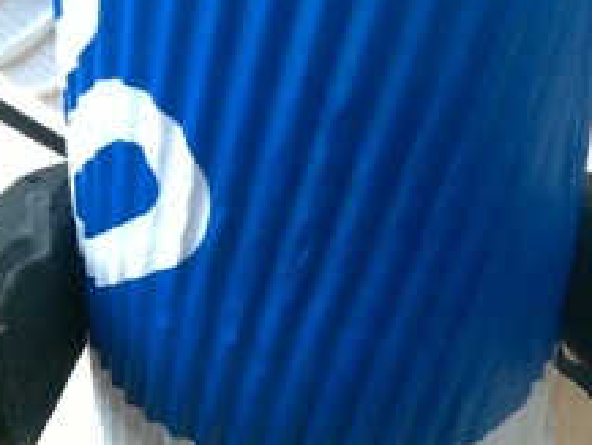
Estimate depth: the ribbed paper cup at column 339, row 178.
2.2 inches
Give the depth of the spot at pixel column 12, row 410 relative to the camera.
2.8 inches
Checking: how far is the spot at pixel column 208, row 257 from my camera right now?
2.5 inches
